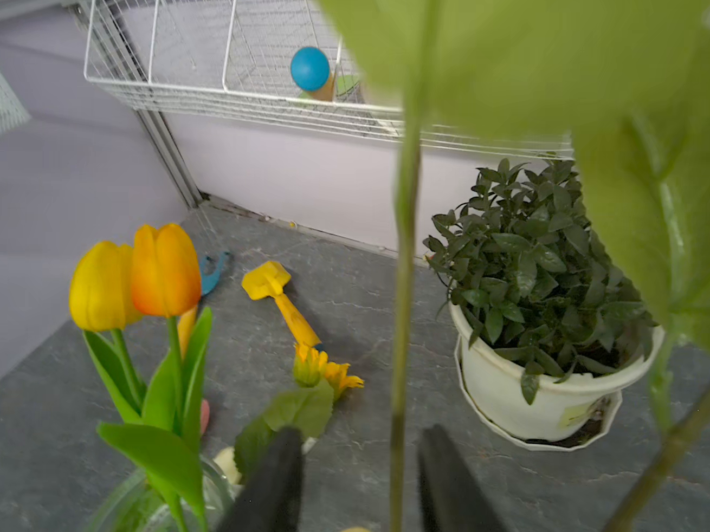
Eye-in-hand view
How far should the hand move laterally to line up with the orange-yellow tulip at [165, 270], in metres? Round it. 0.10 m left.
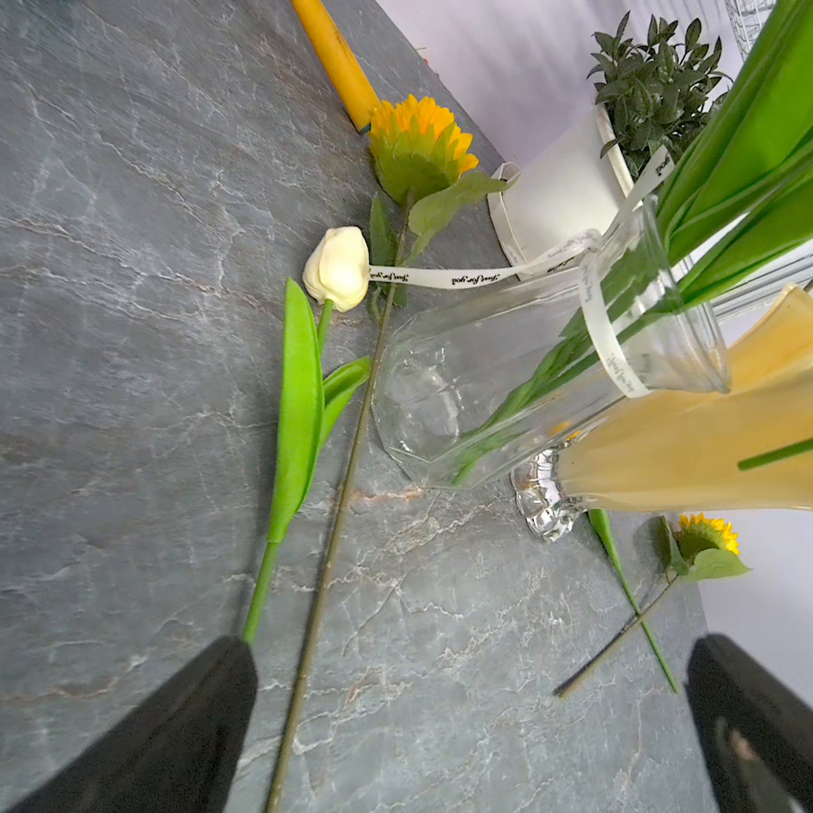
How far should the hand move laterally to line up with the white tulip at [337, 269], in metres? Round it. 0.07 m left.
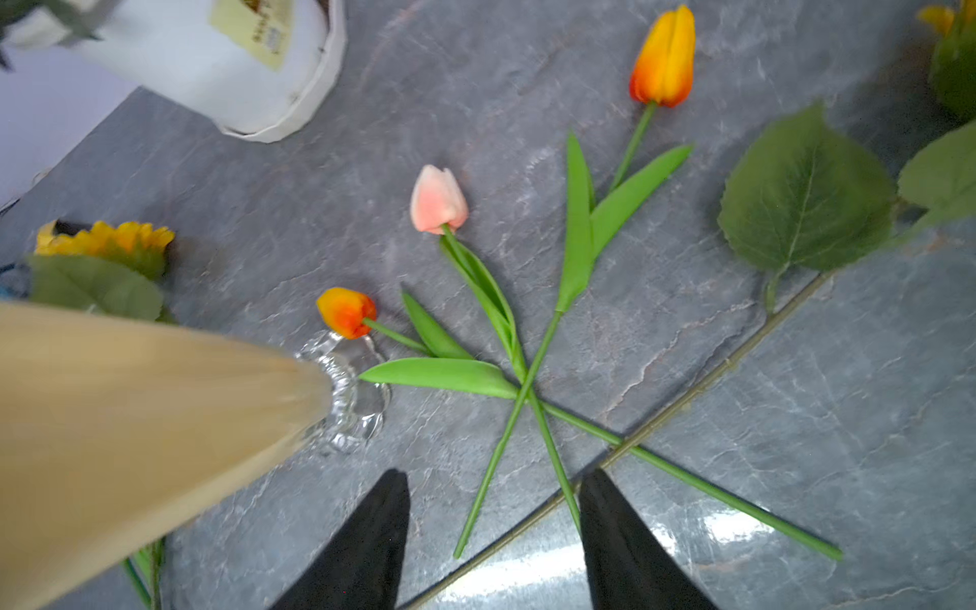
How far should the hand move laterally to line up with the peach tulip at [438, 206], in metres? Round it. 0.04 m left.
